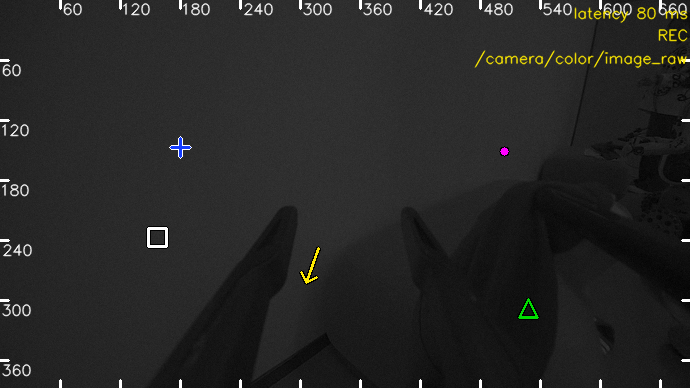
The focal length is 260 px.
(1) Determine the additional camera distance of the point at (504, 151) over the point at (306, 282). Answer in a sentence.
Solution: The point at (504, 151) is 0.560 meters farther back.
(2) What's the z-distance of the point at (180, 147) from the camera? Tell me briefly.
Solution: About 0.392 meters.
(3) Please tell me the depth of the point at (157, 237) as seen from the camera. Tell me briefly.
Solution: Looks like 0.407 meters.
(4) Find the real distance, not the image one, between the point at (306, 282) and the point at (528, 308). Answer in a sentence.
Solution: That's roughly 0.578 meters.
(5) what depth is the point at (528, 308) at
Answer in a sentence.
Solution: I'd say 0.121 meters.
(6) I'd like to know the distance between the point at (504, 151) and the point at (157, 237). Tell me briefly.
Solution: Close to 1.354 meters.
